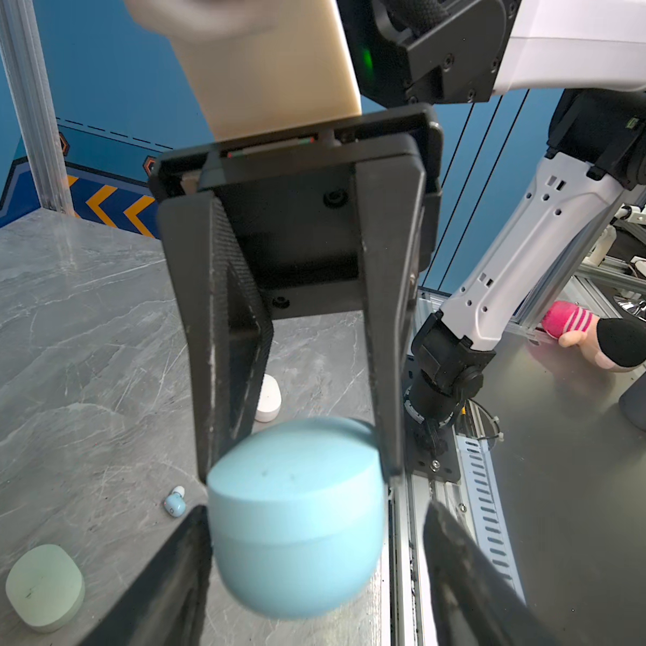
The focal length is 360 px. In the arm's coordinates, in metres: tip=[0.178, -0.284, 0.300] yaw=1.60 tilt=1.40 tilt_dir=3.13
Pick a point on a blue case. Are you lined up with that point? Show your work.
Blue case: at (295, 520)
Where the gripper would land, going straight down: (315, 525)
Offset right in the picture ~ -0.009 m
Offset up in the picture ~ -0.012 m
Picture right, in the arm's axes = (cos(yaw), sin(yaw)) = (cos(1.60), sin(1.60)) = (-0.029, 1.000)
Picture up, in the arm's axes = (-sin(yaw), cos(yaw)) = (-1.000, -0.029)
Move = offset right * picture right + offset up * picture up = -0.009 * (-0.029, 1.000) + (-0.012) * (-1.000, -0.029) = (0.012, -0.009) m
Target = tip + move = (0.178, -0.284) + (0.012, -0.009) = (0.190, -0.293) m
Distance to move = sqrt(0.012**2 + (-0.009)**2) = 0.015 m
Lined up (within 0.02 m)? 0.015 < 0.02, so yes
